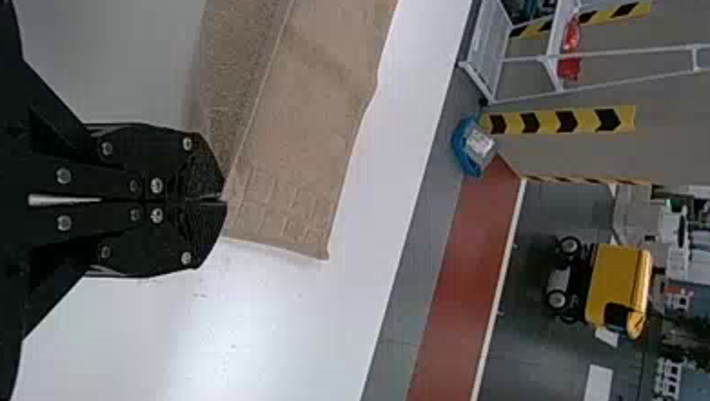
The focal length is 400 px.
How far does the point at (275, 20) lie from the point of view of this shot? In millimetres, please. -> 371
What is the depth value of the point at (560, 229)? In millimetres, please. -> 3839
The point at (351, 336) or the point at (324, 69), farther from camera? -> point at (351, 336)
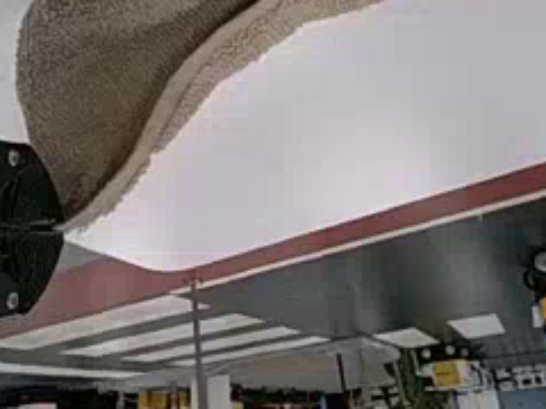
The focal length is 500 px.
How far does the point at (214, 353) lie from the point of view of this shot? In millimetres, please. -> 6200
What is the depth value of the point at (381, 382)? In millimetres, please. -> 9182
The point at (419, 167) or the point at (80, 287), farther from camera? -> point at (80, 287)
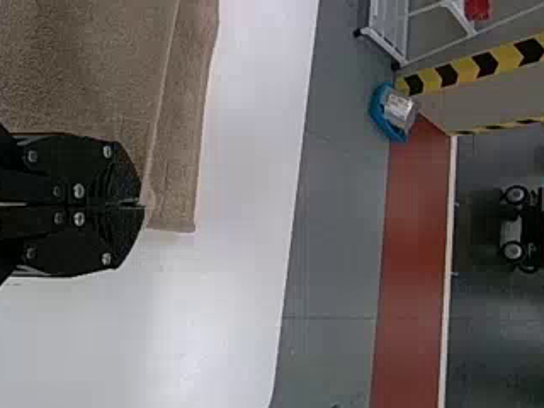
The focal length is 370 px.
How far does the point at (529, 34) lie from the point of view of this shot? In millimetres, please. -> 1738
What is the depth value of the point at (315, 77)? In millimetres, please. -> 1706
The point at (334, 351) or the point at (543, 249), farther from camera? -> point at (543, 249)
